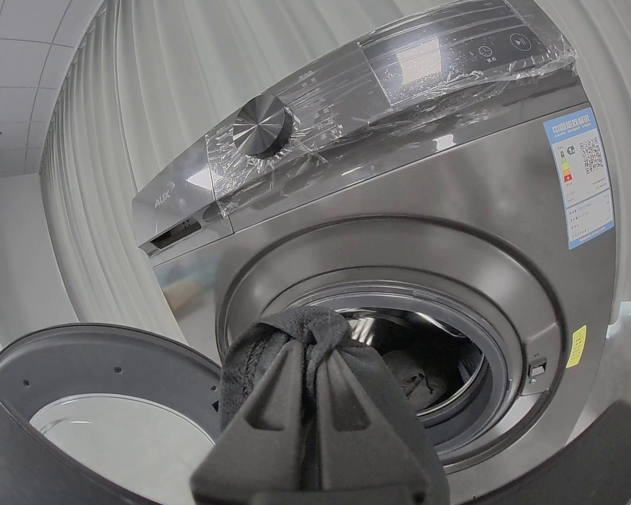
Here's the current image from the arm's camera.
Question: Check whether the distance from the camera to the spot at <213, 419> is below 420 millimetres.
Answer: yes

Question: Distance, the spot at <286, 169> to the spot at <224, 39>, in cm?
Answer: 86.7

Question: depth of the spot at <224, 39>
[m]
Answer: 0.576

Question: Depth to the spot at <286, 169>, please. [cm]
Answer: 19.2

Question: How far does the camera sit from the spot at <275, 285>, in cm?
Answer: 25.3

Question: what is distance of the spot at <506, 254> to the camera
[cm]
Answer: 16.1

